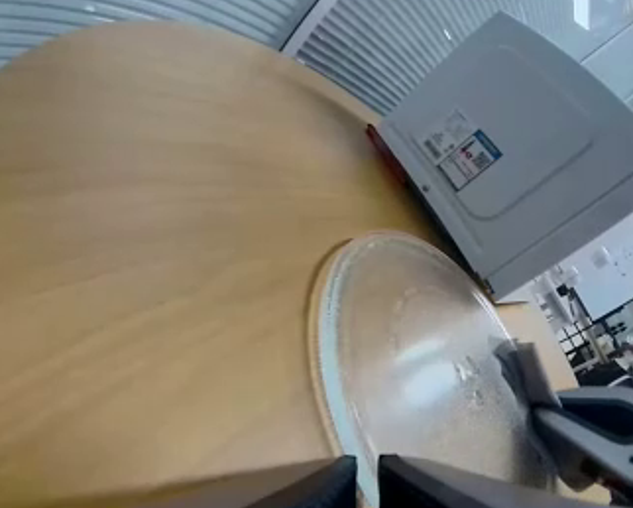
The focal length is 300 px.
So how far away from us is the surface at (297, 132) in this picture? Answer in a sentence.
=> The surface at (297, 132) lies at roughly 28.6cm from the camera.
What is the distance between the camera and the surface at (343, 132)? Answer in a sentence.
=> Seen from the camera, the surface at (343, 132) lies at a depth of 38.3cm.
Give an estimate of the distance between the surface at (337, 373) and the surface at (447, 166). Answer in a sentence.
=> The straight-line distance between the surface at (337, 373) and the surface at (447, 166) is 30.2cm.
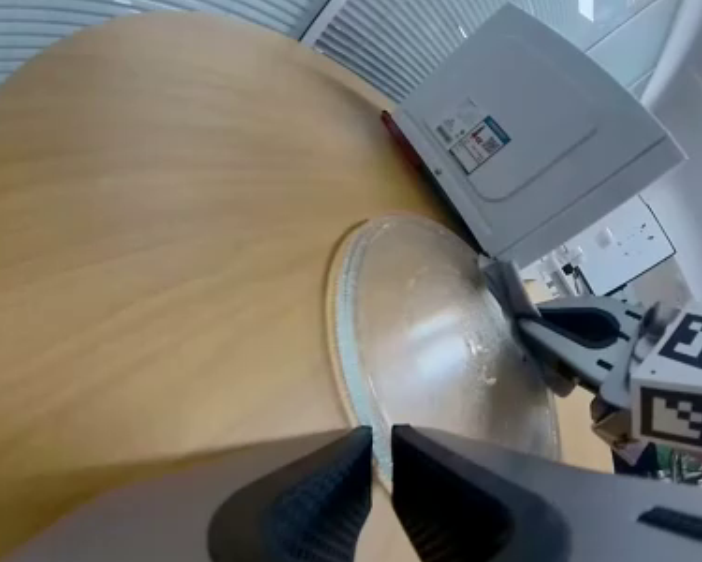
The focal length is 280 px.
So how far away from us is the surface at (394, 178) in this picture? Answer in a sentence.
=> The surface at (394, 178) lies at roughly 29.8cm from the camera.
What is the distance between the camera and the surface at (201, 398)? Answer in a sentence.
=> Seen from the camera, the surface at (201, 398) lies at a depth of 8.3cm.
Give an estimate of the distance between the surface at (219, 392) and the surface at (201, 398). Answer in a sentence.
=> The straight-line distance between the surface at (219, 392) and the surface at (201, 398) is 0.7cm.
